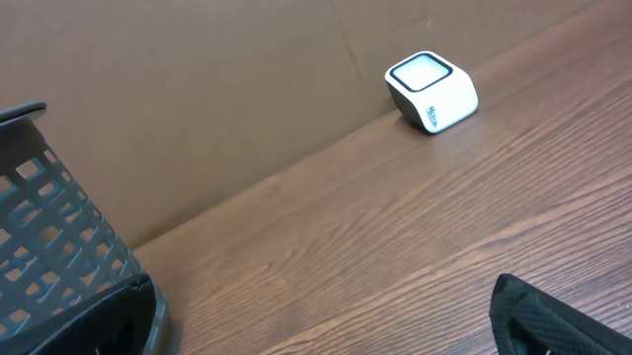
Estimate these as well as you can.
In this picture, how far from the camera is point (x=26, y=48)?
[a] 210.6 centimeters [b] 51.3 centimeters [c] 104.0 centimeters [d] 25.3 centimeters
b
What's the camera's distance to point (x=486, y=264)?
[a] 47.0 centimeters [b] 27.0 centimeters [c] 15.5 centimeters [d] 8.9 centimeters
b
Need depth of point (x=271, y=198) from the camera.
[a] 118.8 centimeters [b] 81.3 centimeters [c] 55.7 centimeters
c
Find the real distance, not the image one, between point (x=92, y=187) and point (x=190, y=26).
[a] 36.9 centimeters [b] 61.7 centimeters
a
